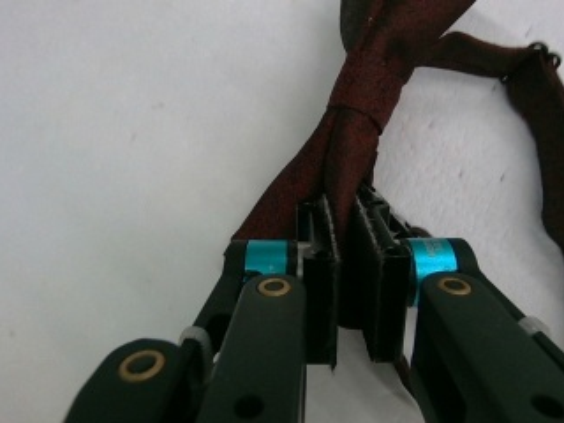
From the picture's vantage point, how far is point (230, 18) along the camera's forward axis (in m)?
0.149

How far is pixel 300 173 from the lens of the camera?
0.094 m

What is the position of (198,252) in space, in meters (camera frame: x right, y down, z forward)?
(-0.027, 0.013, 0.126)

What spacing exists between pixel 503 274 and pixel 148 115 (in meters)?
0.132

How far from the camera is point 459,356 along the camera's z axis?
53 millimetres

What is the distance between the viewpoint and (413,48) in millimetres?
89

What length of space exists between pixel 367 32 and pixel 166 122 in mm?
80

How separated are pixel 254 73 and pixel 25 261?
0.101 metres

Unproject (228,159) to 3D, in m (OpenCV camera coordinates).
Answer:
(-0.018, -0.018, 0.134)

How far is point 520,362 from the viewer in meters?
0.049

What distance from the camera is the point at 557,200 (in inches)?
3.91

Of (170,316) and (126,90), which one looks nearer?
(170,316)

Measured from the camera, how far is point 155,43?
14.8 centimetres

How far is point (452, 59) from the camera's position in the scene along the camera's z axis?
12.5cm

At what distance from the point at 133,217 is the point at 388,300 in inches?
3.60

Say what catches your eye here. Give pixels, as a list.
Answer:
- dark red fabric bow tie (365,83)

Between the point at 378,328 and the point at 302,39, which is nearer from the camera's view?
the point at 378,328

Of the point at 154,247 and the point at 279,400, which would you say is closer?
the point at 279,400
